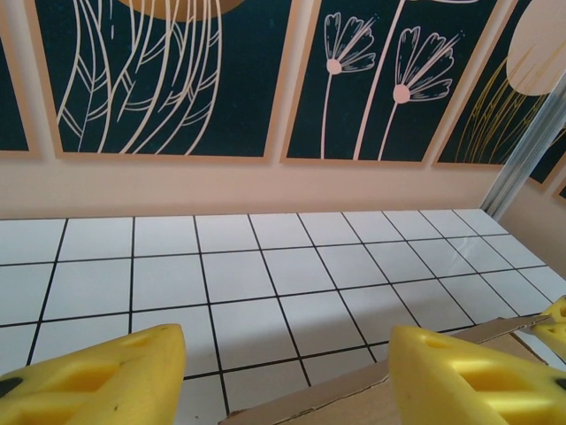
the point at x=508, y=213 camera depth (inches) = 33.9
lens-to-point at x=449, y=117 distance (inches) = 27.0
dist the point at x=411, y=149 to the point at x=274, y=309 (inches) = 17.2
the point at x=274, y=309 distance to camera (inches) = 19.4
